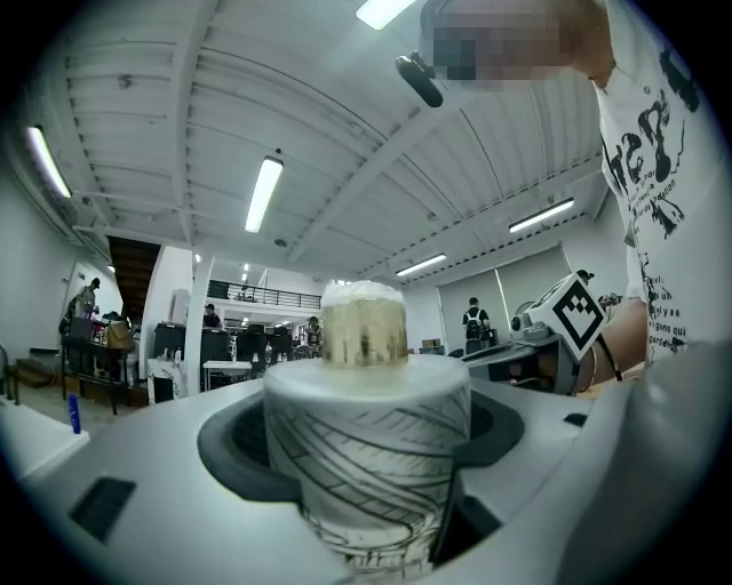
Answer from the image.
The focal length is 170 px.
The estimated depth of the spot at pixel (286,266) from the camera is 3.644 m.
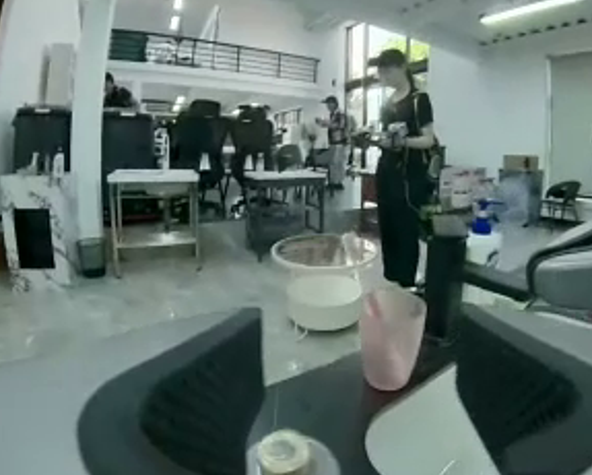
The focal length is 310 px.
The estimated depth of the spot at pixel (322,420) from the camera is 0.361 m.
